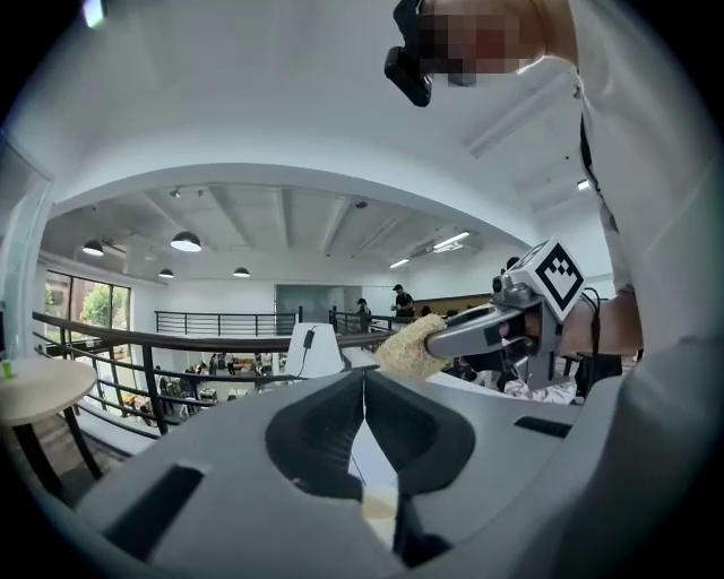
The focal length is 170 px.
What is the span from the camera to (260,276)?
5.162m

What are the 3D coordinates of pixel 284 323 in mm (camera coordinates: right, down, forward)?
(-2625, 1244, 5445)

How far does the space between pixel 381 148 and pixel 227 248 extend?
18.289 ft

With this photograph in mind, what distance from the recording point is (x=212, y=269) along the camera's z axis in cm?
445.5

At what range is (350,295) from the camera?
620.3 centimetres

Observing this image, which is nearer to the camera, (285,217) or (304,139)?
(304,139)

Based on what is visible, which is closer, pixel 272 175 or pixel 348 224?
pixel 272 175

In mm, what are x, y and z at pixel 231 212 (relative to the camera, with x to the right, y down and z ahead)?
(-3092, -1789, 3283)

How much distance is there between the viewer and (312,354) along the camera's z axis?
534 mm

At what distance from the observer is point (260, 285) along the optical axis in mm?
5297

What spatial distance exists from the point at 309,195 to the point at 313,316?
3.976m

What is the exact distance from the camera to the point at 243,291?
5046 millimetres

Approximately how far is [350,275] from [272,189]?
151.75 inches

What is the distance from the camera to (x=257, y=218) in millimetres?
3791

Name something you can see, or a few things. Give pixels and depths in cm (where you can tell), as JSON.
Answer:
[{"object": "cup", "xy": [380, 511]}, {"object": "straw-coloured scrubber", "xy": [410, 347], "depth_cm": 17.6}]

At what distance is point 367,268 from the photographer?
20.441 feet

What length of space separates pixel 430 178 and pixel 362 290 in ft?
16.285

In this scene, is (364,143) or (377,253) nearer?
(364,143)
